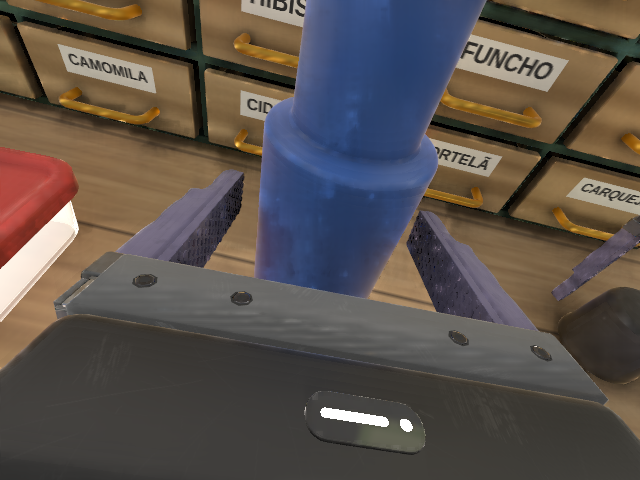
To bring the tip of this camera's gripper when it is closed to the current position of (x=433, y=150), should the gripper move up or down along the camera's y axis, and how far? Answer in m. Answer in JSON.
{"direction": "up", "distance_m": 0.021}

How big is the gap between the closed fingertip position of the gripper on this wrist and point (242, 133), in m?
0.263

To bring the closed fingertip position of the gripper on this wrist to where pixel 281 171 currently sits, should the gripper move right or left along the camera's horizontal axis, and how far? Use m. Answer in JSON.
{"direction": "left", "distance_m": 0.020}

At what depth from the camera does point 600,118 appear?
338mm

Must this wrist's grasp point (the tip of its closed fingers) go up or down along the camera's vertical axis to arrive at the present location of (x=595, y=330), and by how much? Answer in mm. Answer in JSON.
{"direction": "down", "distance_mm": 103}

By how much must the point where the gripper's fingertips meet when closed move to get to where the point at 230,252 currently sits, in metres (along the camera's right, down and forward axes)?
(-0.097, 0.030, 0.136)

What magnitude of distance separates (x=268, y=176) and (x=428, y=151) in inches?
2.66

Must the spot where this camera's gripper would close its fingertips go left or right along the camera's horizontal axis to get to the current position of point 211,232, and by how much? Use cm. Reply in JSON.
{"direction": "left", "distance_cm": 5.1}

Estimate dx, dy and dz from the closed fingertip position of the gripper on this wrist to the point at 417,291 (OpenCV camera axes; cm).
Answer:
(9.8, 7.3, 14.8)

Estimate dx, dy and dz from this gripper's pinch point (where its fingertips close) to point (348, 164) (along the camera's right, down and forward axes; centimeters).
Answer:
(0.5, -0.9, -7.4)

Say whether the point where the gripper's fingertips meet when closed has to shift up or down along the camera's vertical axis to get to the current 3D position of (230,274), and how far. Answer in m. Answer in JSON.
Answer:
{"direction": "down", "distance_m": 0.026}

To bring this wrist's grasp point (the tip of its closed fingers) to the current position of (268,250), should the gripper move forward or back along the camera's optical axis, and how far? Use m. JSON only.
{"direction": "back", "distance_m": 0.032}

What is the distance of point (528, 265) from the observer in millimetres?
398

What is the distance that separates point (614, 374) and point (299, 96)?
37.9cm

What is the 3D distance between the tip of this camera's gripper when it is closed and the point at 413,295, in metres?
0.187

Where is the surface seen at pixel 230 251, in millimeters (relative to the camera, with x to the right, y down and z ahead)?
(-92, 12, 322)

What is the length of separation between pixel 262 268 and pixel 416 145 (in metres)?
0.098

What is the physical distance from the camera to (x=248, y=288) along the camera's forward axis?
0.236 feet

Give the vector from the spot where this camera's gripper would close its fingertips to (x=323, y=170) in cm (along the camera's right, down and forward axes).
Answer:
(-0.4, -0.6, -7.7)

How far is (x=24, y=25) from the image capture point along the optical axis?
354mm
